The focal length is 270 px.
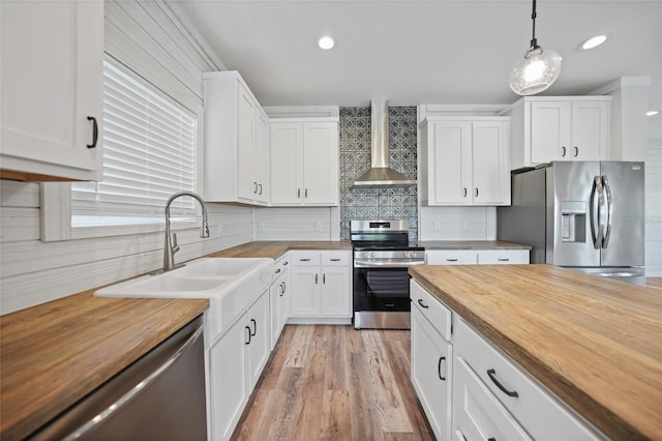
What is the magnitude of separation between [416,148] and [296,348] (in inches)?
110

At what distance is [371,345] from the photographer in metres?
2.53

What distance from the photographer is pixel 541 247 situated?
267cm

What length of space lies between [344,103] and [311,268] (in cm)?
213

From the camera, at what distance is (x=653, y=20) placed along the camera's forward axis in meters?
1.99

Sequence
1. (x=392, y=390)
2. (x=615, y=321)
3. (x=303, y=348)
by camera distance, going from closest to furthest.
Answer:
(x=615, y=321), (x=392, y=390), (x=303, y=348)

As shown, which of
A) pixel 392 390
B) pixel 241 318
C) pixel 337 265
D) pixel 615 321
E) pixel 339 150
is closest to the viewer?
pixel 615 321

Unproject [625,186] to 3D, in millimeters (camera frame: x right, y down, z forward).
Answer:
(2799, -320, 2541)

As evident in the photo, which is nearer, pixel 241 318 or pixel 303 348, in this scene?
pixel 241 318

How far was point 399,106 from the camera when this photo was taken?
354 centimetres

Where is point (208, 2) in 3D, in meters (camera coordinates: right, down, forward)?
(-0.83, -1.48, 1.82)

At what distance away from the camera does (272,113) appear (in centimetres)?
361

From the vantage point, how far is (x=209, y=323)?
1088mm

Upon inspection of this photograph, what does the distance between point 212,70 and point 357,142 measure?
6.13 feet

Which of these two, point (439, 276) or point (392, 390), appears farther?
point (392, 390)

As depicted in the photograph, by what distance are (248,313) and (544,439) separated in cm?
134

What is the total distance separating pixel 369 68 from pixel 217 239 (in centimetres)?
221

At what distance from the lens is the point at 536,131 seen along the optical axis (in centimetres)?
294

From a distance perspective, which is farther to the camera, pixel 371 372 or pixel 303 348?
pixel 303 348

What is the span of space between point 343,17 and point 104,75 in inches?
62.2

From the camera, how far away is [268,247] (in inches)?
108

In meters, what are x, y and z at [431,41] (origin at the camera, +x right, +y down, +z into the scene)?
(0.85, -1.50, 2.24)

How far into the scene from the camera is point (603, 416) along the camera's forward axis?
0.46 m
